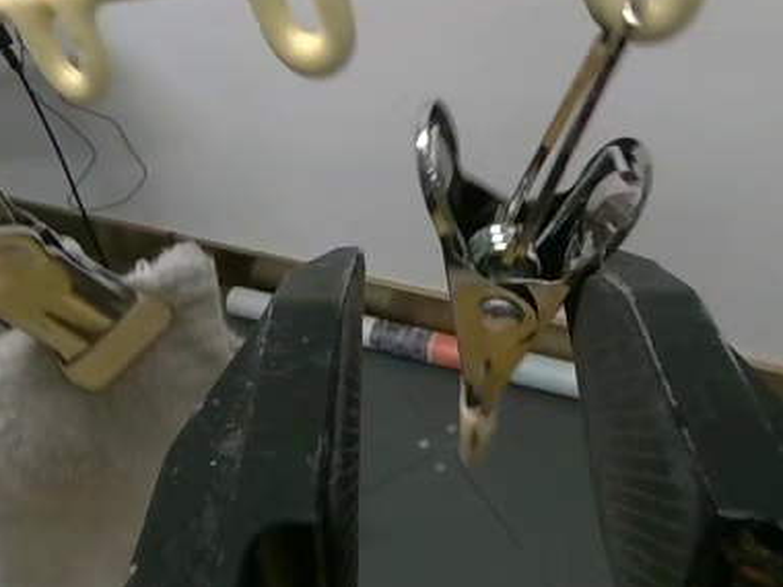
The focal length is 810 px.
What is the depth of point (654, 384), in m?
0.072
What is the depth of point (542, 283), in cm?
9.8
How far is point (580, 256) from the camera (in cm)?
9.6
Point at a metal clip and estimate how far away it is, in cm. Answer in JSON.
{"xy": [512, 254], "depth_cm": 10.1}
